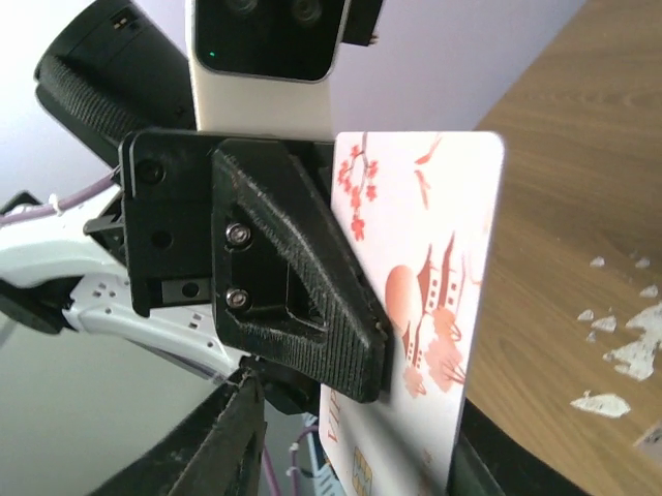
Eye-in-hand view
Input: Looking through the wrist camera, do I go up or down to face the white VIP card head-on?
Output: up
Input: Does the white VIP card lie left or right of the jaws?
Output: right
